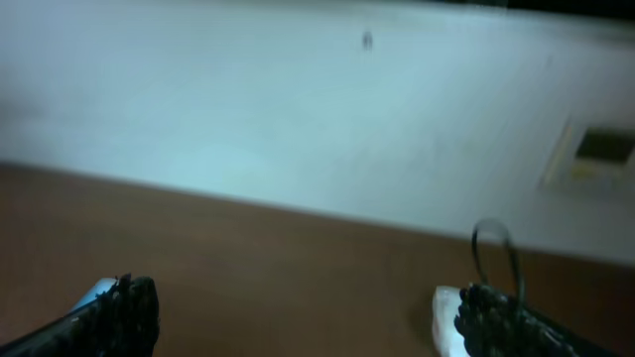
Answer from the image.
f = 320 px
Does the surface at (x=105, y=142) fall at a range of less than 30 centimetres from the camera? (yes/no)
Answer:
No
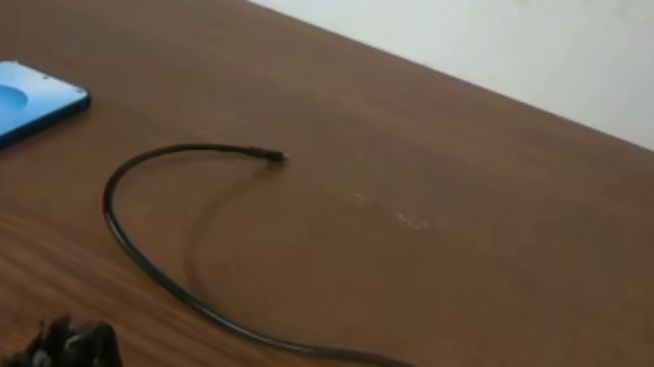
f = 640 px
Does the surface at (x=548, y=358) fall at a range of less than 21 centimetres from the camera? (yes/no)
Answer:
No
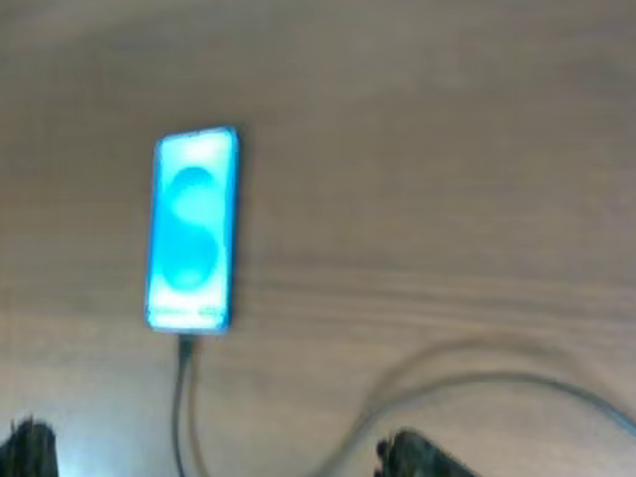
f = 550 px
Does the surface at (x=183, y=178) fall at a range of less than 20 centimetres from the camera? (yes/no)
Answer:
No
